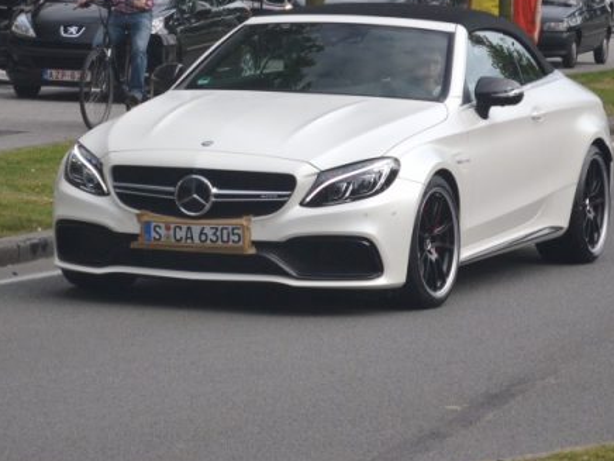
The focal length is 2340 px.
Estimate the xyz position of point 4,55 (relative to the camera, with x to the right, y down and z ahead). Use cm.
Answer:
(-337, -195, 2597)

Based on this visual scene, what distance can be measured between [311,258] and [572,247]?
120 inches

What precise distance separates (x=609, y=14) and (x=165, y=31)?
15.6 metres

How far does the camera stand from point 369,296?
12.1m

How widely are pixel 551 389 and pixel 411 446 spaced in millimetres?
1407

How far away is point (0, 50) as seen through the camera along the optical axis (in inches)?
1042

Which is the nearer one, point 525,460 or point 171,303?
point 525,460

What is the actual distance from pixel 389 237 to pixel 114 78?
11405 mm

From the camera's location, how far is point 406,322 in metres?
11.4

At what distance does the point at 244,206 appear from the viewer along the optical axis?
11192mm

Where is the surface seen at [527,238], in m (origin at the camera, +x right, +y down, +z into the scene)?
(1.23, 0.05, 13.13)

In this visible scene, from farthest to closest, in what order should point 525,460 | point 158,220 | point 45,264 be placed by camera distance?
point 45,264, point 158,220, point 525,460

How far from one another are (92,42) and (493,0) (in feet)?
20.7

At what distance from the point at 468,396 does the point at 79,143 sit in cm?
326

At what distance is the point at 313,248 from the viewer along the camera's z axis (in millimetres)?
11216

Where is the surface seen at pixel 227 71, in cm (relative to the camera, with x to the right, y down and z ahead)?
(-43, -87, 1271)

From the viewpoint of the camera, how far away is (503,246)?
12.8m

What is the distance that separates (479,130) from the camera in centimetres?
1227

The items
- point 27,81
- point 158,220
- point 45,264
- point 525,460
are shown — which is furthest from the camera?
point 27,81

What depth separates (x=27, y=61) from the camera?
2536 centimetres

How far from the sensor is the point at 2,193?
15.2 m

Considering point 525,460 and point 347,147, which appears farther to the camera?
point 347,147
